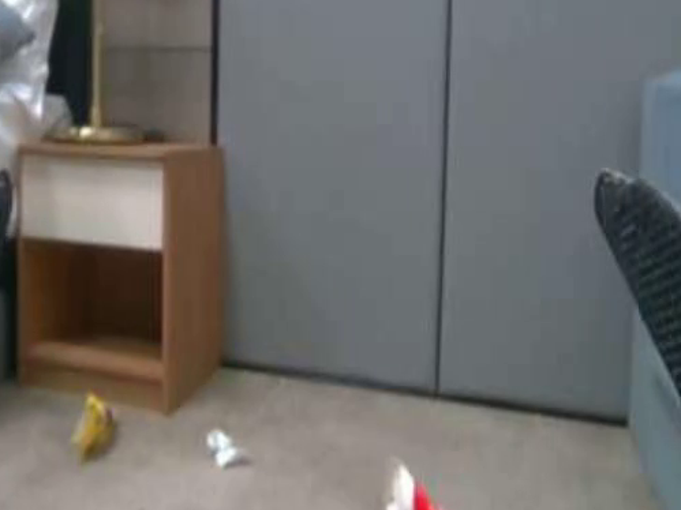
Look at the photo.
| the yellow wrapper located at (93, 426) distance from lens | 1.3 m |
| the yellow wrapper located at (93, 426) to pixel (516, 37) straight line | 1.1 m |
| pixel (516, 37) depth (from camera) | 1.5 m |
| range to pixel (547, 102) | 1.5 m |
| distance from camera to pixel (569, 359) | 1.6 m |
